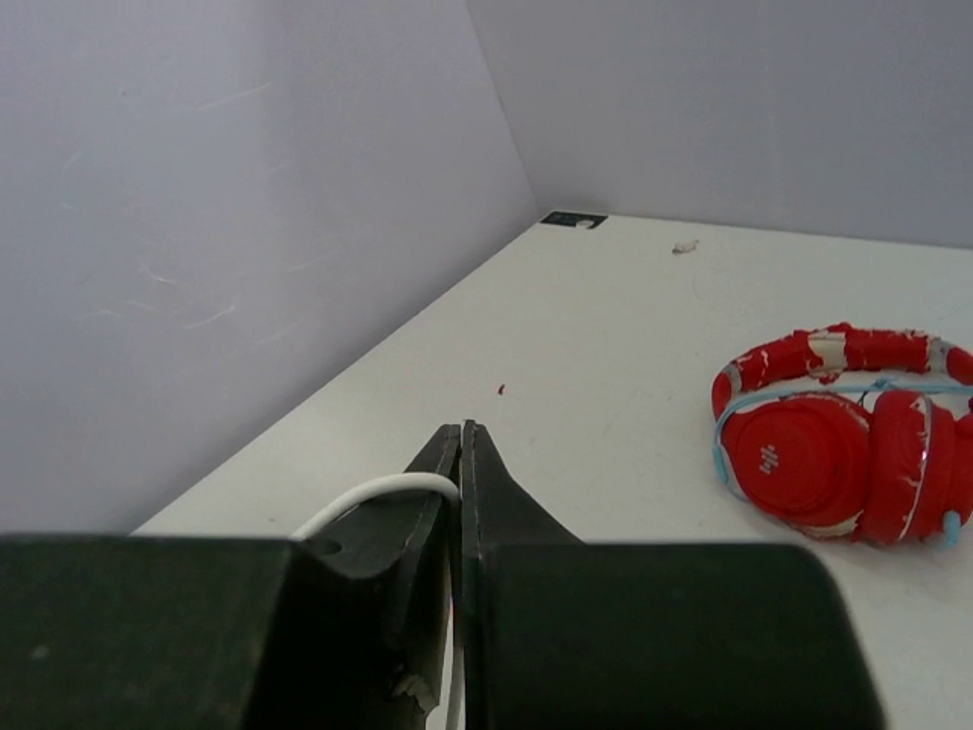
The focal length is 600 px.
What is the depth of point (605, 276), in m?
0.69
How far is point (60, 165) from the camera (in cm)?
55.2
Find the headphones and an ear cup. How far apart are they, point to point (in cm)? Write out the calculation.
Headphones: at (839, 470), depth ≈ 31.9 cm
Ear cup: at (795, 449), depth ≈ 33.5 cm
Gap in the image plane ≈ 1.9 cm
Depth gap = 33.5 - 31.9 = 1.6 cm
Distance = √(gap in the image plane² + depth gap²) = √(1.9² + 1.6²) = 2.5 cm
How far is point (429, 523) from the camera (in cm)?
8.4
